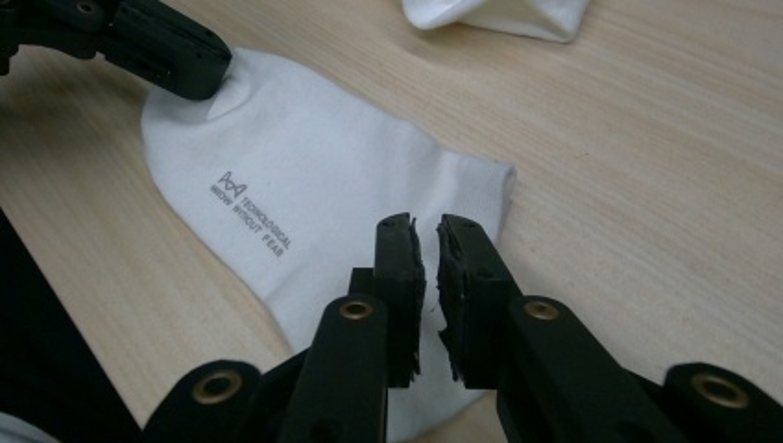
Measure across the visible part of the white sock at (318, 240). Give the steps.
True size ≈ 8.4 cm
Edges: (263, 300), (419, 131)
Apparent size = √((419 - 263)² + (300 - 131)²) = 230 px
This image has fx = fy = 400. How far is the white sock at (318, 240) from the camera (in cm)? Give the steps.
Distance from the camera = focal length · true size / apparent size = 400 · 8.4 / 230 = 14.6 cm
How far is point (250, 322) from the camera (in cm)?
13.3
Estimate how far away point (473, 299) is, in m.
0.07
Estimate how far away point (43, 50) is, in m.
0.22
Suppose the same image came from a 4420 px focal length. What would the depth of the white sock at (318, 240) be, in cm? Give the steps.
Distance from the camera = focal length · true size / apparent size = 4420 · 8.4 / 230 = 161.4 cm
